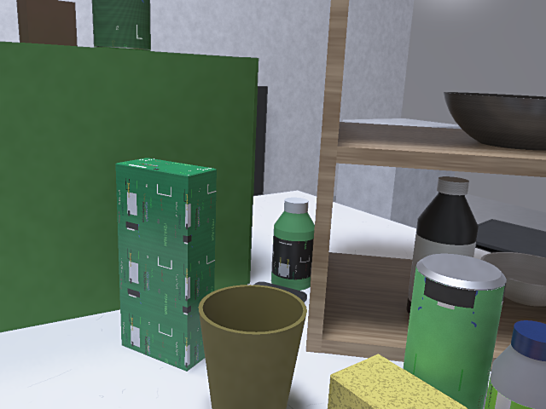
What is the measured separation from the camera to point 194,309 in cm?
43.7

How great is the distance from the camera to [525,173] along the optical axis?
420 millimetres

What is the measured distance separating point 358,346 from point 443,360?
4.49 inches

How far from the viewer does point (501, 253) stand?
640 millimetres

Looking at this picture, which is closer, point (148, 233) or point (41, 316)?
point (148, 233)

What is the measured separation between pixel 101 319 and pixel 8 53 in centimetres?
27.5

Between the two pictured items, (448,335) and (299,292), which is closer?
(448,335)

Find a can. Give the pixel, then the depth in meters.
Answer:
[455, 325], 0.366 meters

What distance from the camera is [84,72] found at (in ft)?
1.56

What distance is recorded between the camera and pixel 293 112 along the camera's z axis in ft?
14.11

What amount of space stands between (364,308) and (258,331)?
182 mm

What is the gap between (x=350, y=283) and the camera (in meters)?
0.62

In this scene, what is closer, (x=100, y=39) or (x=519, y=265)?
(x=100, y=39)

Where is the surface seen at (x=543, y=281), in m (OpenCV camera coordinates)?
(0.335, 0.096, 0.620)

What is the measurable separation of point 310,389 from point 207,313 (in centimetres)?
12.1

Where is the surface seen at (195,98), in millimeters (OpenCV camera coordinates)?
(-83, -114, 537)

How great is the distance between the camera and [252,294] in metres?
0.41

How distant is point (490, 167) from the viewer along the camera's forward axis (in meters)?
0.42

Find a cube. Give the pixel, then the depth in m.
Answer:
[47, 22], 0.545 m
